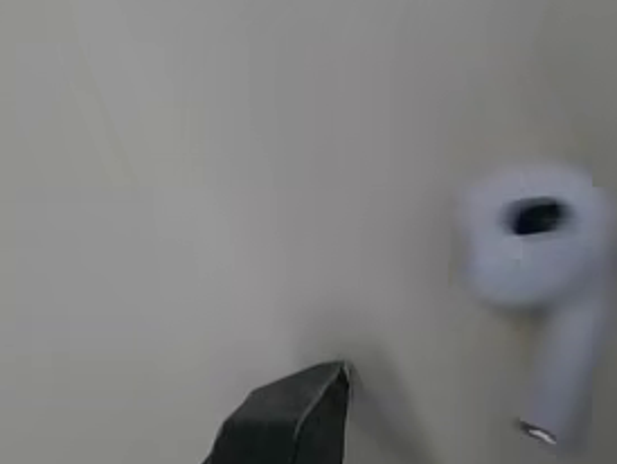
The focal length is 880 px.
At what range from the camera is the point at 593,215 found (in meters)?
0.092

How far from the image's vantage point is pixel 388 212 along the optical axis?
0.317ft

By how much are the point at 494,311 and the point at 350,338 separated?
17 mm

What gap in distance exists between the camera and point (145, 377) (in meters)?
0.104

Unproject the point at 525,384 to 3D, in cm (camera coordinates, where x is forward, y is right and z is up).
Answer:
(9.6, 2.4, -1.7)

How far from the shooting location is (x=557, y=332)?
94mm

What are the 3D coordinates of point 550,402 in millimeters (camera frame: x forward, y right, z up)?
(95, 27, -19)

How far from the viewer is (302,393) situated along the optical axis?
0.088 meters

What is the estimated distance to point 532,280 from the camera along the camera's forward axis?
0.093 meters

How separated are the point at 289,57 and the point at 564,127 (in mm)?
30

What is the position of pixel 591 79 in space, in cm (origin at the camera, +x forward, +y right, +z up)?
(9.1, 3.0, 1.6)

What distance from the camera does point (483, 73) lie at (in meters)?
0.093

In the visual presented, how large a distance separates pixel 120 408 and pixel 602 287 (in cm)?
5.7

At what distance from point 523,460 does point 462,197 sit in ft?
0.102

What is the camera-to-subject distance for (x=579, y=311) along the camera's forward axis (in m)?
0.093

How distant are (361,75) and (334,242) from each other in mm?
18

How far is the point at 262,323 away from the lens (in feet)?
0.332
